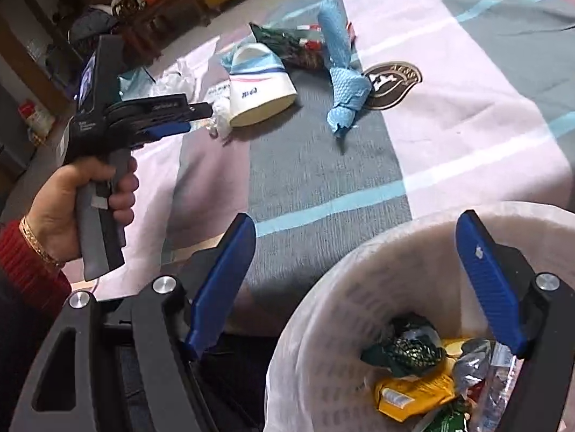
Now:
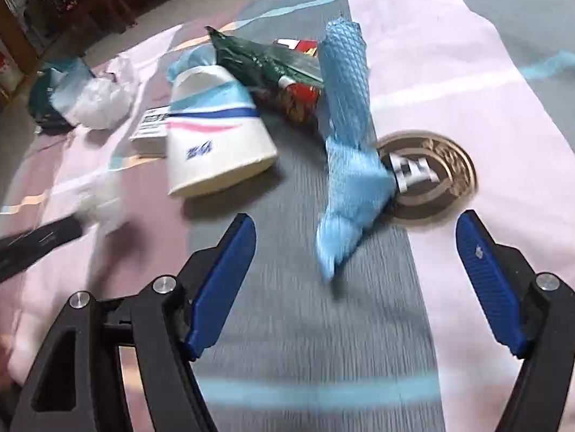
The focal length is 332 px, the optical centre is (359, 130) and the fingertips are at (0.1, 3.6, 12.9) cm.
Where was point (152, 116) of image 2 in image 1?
[214, 89]
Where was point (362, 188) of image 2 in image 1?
[351, 87]
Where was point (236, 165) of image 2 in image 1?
[274, 98]
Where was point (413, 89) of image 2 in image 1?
[384, 42]
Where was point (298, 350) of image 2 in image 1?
[321, 184]
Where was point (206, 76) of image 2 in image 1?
[253, 50]
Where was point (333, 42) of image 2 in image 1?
[324, 13]
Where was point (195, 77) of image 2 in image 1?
[246, 50]
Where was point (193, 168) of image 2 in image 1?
[246, 102]
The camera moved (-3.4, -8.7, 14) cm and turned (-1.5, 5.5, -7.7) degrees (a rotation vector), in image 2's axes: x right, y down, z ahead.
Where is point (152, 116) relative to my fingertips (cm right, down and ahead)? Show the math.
In image 1: (214, 89)
Lens distortion: too large to triangulate
Estimated depth ≈ 28.4 cm
Right of the camera ≈ -20.6 cm
Down from the camera ≈ -1.5 cm
From the fingertips = (right, down, depth) - fingertips = (-20.6, -1.5, 28.4) - (0.1, 3.6, 12.9) = (-20.7, -5.1, 15.5) cm
Between the fingers? no
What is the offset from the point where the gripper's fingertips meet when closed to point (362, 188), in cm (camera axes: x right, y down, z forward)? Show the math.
In image 1: (351, 87)
Lens distortion: small
Without the rotation = (351, 87) rotated by (1.5, -5.5, 7.7) degrees = (325, 75)
Shift in y = 75 - 188 = -113 px
Pixels from centre = 75 - 130 = -55 px
Depth = (focal length * move down - pixels from centre * move ahead) / shift = (332 * (-8.7) - (-55) * 14) / (-113) = (-2888.4 - (-770)) / (-113) = -2118.4 / (-113) = 18.7 cm
Right of the camera = (x - centre x) * depth / focal length = (362 - 359) * 18.7 / 332 = 0.2 cm
Down from the camera = (y - centre y) * depth / focal length = (188 - 130) * 18.7 / 332 = 3.3 cm
From the fingertips = (right, down, depth) - fingertips = (0.2, 3.3, 18.7) - (0.1, 3.6, 12.9) = (0.1, -0.3, 5.8) cm
Between the fingers? no
